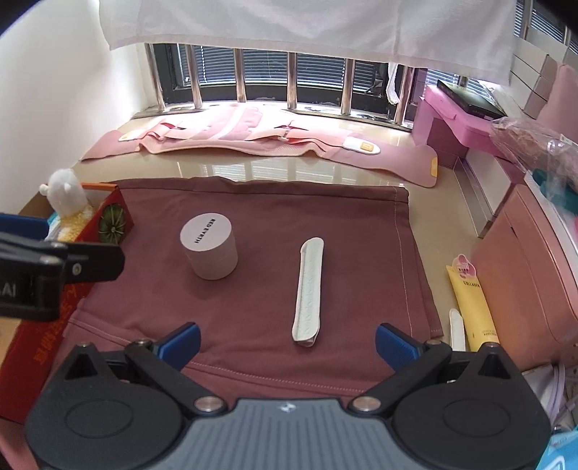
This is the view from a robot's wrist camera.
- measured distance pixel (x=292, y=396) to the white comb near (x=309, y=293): 100 mm
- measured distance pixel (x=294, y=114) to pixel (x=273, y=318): 507 mm
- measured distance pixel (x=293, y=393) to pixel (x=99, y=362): 183 mm
